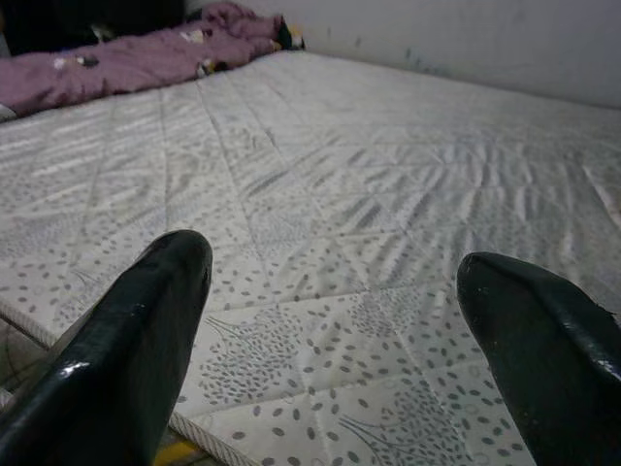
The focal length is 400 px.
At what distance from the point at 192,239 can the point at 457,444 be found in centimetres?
27.2

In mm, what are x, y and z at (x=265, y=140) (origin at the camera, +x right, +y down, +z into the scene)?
(-86, -170, 728)

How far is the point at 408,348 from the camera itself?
1.144 feet

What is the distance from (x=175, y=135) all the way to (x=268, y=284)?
44.3 centimetres

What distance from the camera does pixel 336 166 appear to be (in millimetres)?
659

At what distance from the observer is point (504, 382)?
0.268 feet

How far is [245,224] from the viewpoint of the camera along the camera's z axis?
1.613 ft

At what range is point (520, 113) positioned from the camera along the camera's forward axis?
3.401ft

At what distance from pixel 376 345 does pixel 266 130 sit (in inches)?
21.22

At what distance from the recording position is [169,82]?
3.276 ft

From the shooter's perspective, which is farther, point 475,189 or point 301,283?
point 475,189

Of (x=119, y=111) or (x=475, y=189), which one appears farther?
(x=119, y=111)

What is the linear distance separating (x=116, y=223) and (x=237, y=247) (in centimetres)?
15.3

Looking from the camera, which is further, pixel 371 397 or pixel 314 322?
pixel 314 322

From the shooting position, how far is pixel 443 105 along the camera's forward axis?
1029 millimetres

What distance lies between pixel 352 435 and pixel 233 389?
0.095 meters

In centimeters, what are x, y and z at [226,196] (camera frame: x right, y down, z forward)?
(-11.8, -4.9, 54.6)

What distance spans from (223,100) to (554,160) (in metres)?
0.721

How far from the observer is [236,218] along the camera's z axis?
1.643ft

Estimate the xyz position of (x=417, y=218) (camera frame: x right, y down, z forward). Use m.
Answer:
(0.145, -0.018, 0.538)

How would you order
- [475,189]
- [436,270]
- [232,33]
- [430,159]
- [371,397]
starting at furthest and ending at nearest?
[232,33], [430,159], [475,189], [436,270], [371,397]

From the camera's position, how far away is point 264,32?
140.6 centimetres

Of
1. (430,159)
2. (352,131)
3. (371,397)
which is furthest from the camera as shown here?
(352,131)
